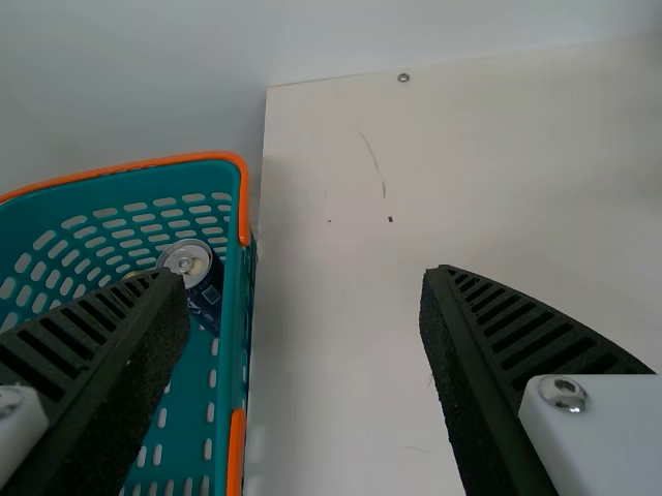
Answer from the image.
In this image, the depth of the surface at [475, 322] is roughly 90 mm.
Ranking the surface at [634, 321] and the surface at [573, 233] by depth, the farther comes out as the surface at [573, 233].
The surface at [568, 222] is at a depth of 357 mm.
